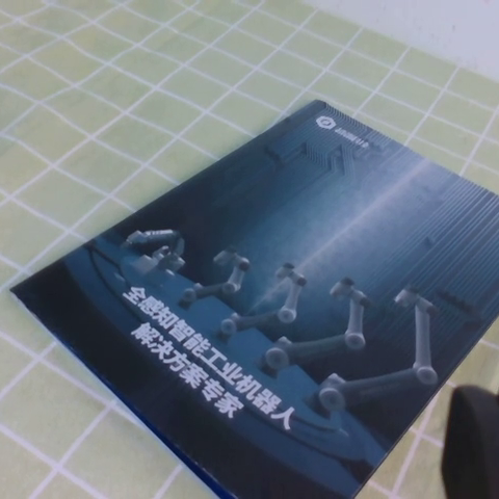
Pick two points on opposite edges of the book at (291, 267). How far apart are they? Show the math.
Physical size ≈ 21.0 cm
Endpoints: (195, 175), (429, 400)
Size in the image = √((429 - 195)² + (400 - 175)²) = 325 px
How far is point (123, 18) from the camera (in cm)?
54.0
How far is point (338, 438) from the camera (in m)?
0.322
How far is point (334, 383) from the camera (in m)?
0.342
